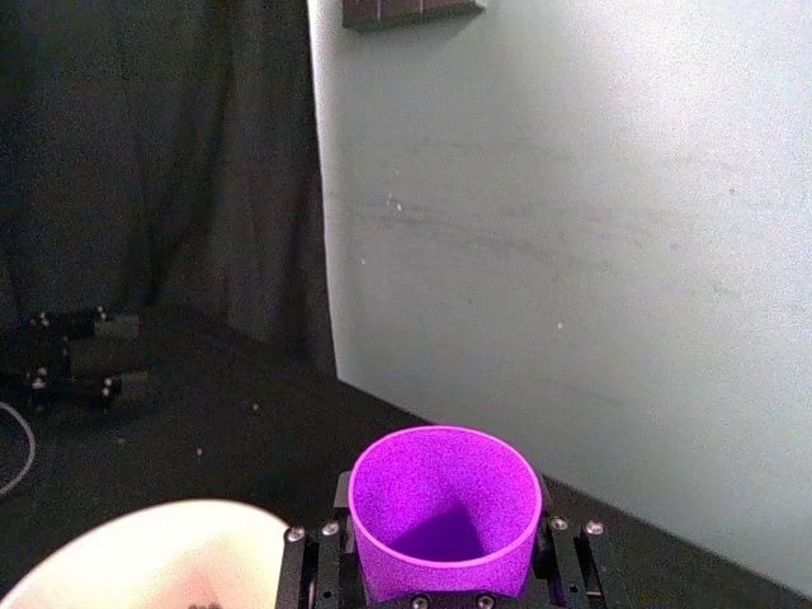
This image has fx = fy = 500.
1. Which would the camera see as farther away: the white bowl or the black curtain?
the black curtain
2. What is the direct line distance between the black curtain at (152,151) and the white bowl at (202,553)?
27.9 inches
